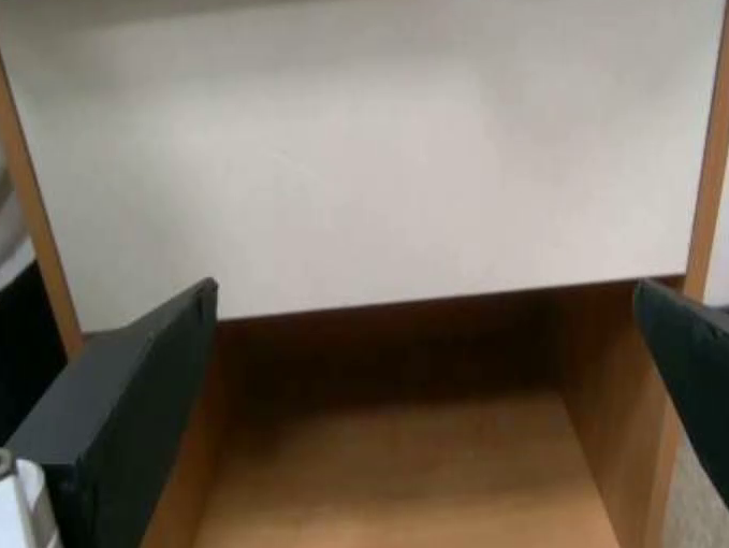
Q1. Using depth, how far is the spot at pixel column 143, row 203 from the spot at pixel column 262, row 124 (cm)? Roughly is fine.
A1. Roughly 8 cm

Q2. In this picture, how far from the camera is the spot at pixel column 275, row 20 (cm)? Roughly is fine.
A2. Roughly 25 cm

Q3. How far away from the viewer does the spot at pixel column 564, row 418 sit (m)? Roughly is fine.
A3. Roughly 0.54 m

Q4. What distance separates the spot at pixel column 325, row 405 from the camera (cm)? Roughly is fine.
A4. Roughly 59 cm

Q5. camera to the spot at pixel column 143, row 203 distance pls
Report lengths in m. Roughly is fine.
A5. Roughly 0.29 m

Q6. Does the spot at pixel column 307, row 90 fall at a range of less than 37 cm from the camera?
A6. Yep

